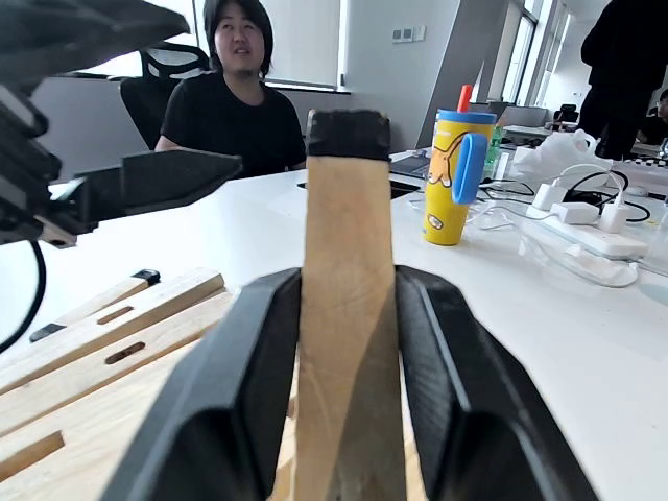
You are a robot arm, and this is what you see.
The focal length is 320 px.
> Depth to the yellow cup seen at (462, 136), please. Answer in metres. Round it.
0.46 metres.
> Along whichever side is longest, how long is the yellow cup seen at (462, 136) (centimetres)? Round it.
20 centimetres.
